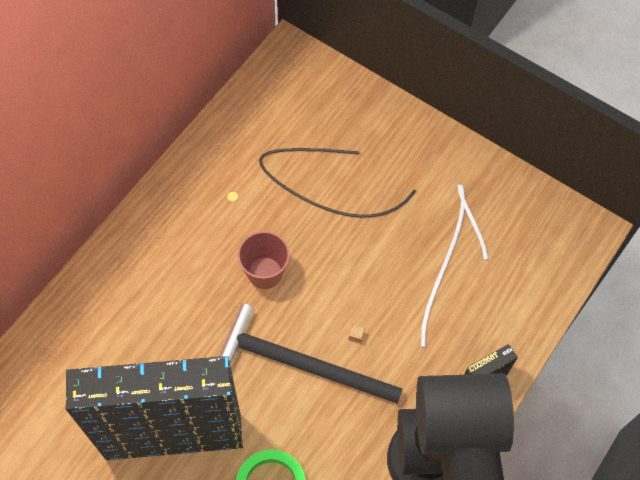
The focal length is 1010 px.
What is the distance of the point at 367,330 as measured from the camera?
5.376 feet

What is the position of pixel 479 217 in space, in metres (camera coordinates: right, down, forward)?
(0.272, -0.038, 1.727)

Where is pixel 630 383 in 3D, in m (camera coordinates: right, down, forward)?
(0.778, 0.359, 2.538)

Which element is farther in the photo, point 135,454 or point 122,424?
point 135,454

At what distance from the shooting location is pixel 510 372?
1612 mm

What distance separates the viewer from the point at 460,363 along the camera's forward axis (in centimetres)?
161.7

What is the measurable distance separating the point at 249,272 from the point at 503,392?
0.62 meters

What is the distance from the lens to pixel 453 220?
1.72 metres

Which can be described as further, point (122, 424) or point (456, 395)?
point (122, 424)

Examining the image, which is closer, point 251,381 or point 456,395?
point 456,395

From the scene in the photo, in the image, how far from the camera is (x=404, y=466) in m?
1.40

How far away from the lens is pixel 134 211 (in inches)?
67.81

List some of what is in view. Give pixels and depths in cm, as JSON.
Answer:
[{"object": "hammer", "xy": [299, 359], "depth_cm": 159.0}]

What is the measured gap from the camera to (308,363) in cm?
158.7

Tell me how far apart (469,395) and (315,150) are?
720 millimetres

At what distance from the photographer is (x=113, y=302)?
65.05 inches

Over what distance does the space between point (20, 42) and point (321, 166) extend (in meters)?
0.62

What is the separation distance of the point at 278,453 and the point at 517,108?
67.7 cm
